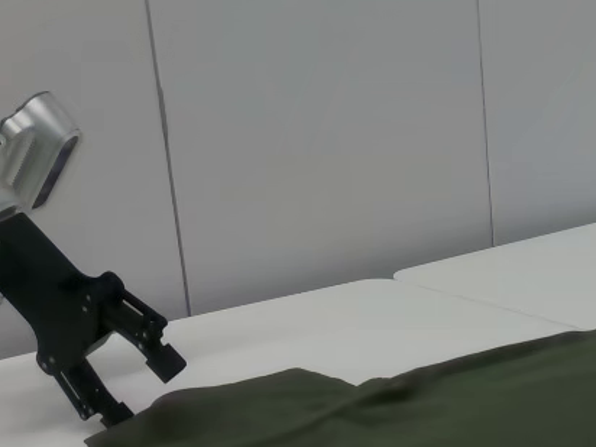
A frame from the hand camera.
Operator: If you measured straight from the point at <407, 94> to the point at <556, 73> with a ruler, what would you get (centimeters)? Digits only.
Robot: 20.8
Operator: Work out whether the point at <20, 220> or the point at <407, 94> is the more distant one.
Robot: point at <407, 94>
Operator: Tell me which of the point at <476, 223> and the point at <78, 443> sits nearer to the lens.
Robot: point at <78, 443>
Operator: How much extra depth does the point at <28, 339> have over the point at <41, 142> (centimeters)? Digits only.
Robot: 23.8
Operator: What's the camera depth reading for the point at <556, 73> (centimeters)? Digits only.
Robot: 107.5
